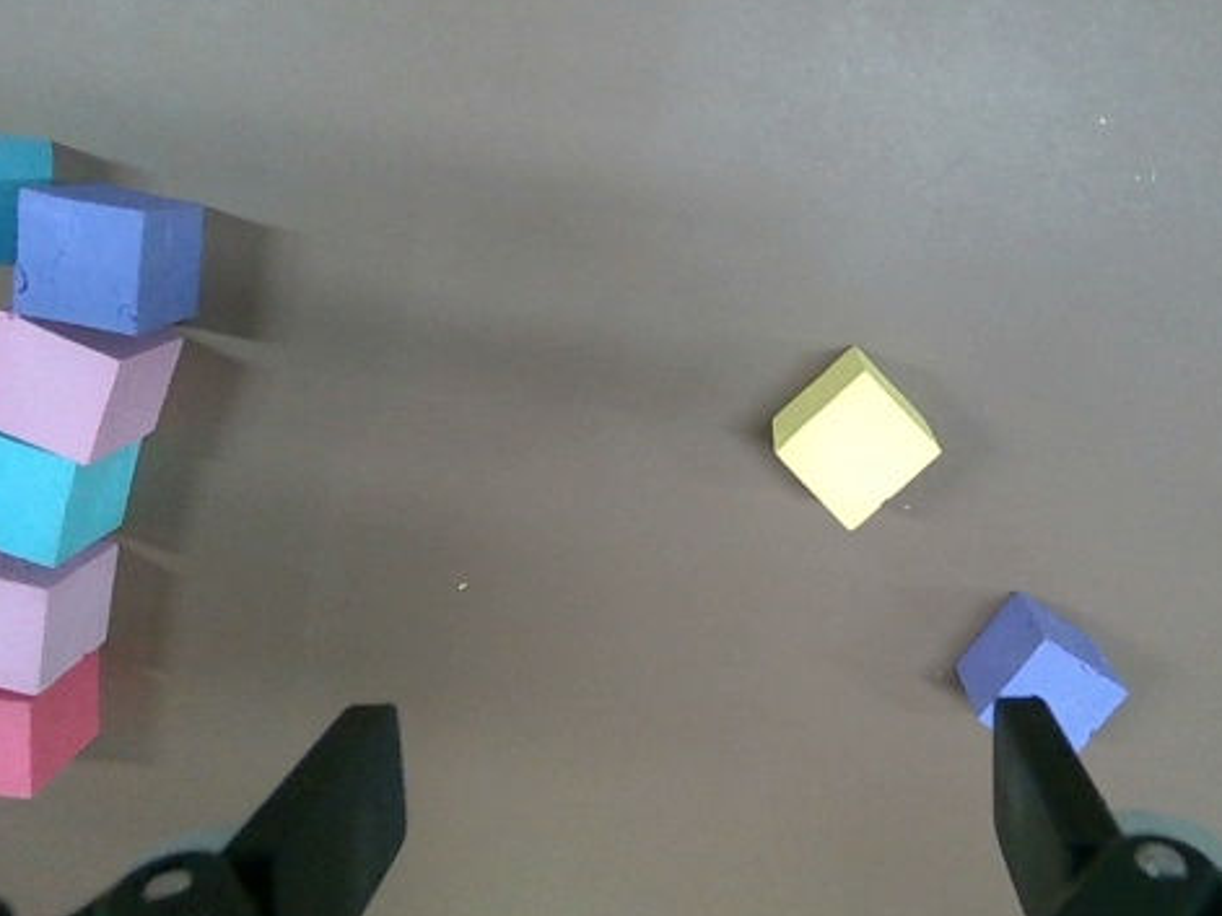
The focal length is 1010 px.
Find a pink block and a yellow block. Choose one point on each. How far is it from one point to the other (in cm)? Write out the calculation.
Pink block: at (76, 393), depth ≈ 49.1 cm
Yellow block: at (849, 434), depth ≈ 50.2 cm
Offset in the image plane ≈ 38.2 cm
Depth offset = 50.2 - 49.1 = 1.1 cm
Total distance = √(offset in the image plane² + depth offset²) = √(38.2² + 1.1²) = 38.2 cm
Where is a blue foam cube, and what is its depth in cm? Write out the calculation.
Pixel: (1028, 652)
Opposite edges: (982, 635), (1096, 729)
Size in pixels = √((1096 - 982)² + (729 - 635)²) = 148 px
True size ≈ 7.7 cm
Distance from the camera = focal length × true size / size in pixels = 1010 × 7.7 / 148 = 52.5 cm
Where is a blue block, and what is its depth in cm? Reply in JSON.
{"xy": [105, 253], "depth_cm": 47.7}
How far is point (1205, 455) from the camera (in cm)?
56.9
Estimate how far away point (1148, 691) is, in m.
0.600
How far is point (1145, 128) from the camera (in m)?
0.530
